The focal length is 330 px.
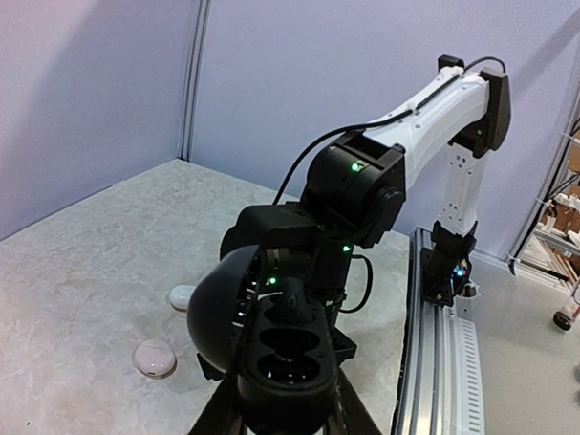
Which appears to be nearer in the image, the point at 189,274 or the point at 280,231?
the point at 280,231

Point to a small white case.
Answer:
[181, 296]

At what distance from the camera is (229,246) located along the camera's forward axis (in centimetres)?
25.8

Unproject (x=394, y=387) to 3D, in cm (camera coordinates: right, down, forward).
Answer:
(14.2, 23.0, 38.4)

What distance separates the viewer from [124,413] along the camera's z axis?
27.9 centimetres

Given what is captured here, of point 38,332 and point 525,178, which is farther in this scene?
point 525,178

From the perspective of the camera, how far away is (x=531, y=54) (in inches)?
22.00

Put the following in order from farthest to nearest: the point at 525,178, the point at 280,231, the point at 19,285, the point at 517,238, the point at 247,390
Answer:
the point at 517,238
the point at 525,178
the point at 19,285
the point at 280,231
the point at 247,390

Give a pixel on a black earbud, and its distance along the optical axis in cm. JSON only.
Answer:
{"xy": [292, 299], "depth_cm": 9.6}

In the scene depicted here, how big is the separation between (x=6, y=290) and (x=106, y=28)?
1.778 ft

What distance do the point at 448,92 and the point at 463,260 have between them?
1.436 feet

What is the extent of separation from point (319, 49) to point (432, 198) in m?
0.478

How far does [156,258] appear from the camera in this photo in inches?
20.54

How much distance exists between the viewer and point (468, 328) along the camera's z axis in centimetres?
51.2

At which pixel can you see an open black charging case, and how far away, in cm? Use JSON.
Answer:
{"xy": [287, 367], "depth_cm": 7.3}

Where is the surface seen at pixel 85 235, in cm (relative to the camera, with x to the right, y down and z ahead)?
(-38.2, 3.5, 52.6)

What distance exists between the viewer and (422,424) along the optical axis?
0.335m

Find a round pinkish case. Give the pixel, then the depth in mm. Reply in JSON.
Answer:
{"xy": [155, 359], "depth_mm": 339}

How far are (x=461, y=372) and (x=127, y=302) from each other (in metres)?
0.516

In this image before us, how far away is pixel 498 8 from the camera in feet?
1.789

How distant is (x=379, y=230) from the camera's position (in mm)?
270
